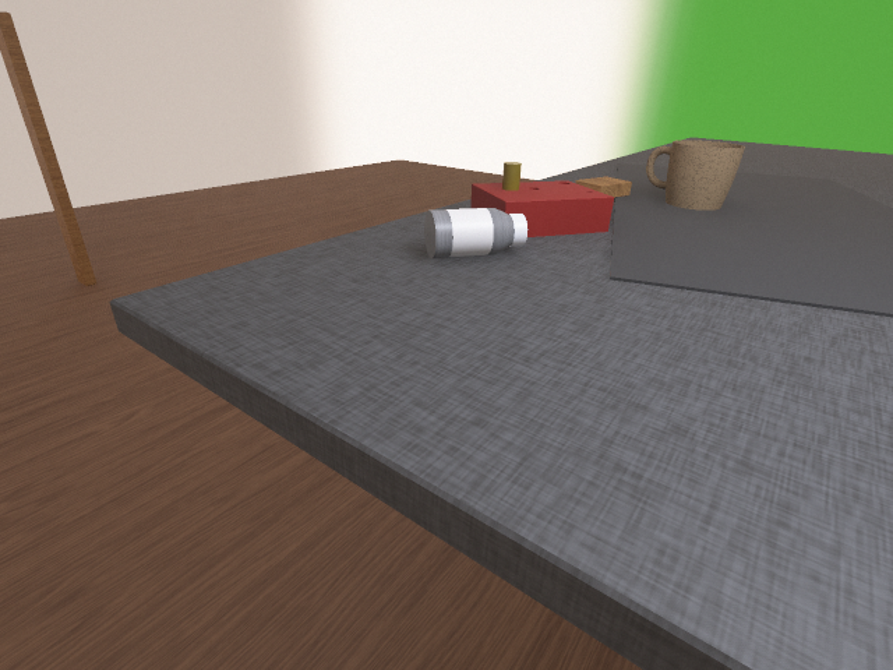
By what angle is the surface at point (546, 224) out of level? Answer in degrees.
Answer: 90 deg
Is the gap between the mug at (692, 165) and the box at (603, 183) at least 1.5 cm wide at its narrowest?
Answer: Yes
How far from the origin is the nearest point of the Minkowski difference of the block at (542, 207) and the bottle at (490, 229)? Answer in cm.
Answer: 2.6 cm
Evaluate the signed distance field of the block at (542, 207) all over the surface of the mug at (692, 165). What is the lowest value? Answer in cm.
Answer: 15.4 cm
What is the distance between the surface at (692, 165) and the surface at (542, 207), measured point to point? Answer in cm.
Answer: 25.5 cm
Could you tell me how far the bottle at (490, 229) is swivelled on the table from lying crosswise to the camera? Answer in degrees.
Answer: 16 deg
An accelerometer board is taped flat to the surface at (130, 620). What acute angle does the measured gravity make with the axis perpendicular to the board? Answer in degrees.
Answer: 0 deg
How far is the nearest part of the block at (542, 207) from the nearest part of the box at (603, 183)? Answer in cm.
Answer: 8.7 cm
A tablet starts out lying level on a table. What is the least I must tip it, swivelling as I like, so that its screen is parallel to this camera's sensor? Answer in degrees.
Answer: 62 deg
